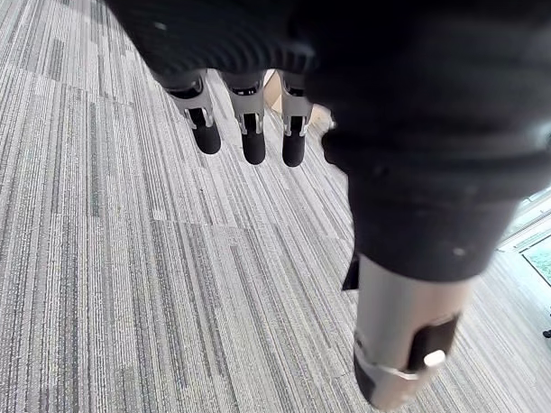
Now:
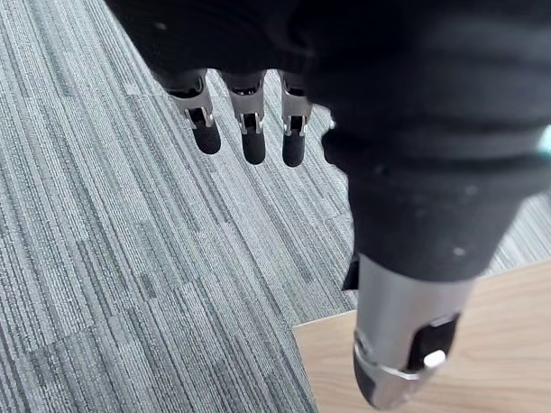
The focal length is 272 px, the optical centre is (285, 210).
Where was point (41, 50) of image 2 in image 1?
[87, 171]
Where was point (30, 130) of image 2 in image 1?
[43, 247]
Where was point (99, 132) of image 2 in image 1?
[113, 254]
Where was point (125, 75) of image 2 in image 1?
[157, 201]
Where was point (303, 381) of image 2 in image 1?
out of view
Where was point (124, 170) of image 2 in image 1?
[125, 300]
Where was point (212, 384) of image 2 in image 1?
out of view
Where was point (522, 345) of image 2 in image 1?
out of view
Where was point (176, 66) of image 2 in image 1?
on the gripper
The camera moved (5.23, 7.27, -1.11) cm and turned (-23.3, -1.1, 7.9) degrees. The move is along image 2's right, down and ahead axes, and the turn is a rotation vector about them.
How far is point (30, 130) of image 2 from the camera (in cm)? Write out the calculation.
Same point in image 1: (43, 247)
Lens distortion: small
Without the rotation = (43, 247) rotated by (23.3, 1.1, -7.9) degrees = (51, 168)
Disparity in y = 168 - 130 = 38 px
Pixels from centre = 168 - 210 = -42 px
Depth = (focal length * move down - pixels from centre * move ahead) / disparity = (272 * 7.27 - (-42) * (-1.11)) / 38 = (1977.44 - 46.62) / 38 = 1930.82 / 38 = 50.8 cm
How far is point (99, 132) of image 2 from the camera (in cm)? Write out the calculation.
Same point in image 1: (113, 254)
Lens distortion: small
Without the rotation = (113, 254) rotated by (23.3, 1.1, -7.9) degrees = (120, 165)
Disparity in y = 165 - 132 = 33 px
Pixels from centre = 165 - 210 = -45 px
Depth = (focal length * move down - pixels from centre * move ahead) / disparity = (272 * 7.27 - (-45) * (-1.11)) / 33 = (1977.44 - 49.95) / 33 = 1927.49 / 33 = 58.4 cm
